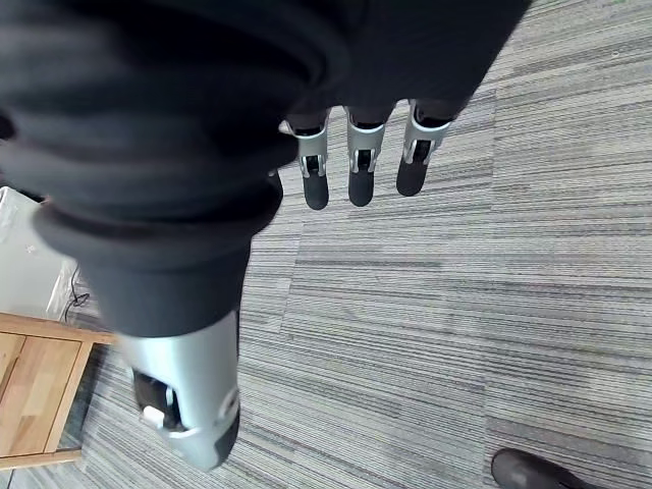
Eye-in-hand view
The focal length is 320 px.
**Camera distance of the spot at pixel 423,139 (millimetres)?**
~141 mm

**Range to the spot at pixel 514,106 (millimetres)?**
~655 mm

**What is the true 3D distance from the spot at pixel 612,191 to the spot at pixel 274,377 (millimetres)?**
~737 mm

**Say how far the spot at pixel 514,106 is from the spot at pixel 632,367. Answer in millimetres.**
~508 mm

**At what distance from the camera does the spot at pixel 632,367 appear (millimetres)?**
~456 mm

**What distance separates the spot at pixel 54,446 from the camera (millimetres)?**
~1003 mm

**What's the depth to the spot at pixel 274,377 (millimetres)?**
~758 mm

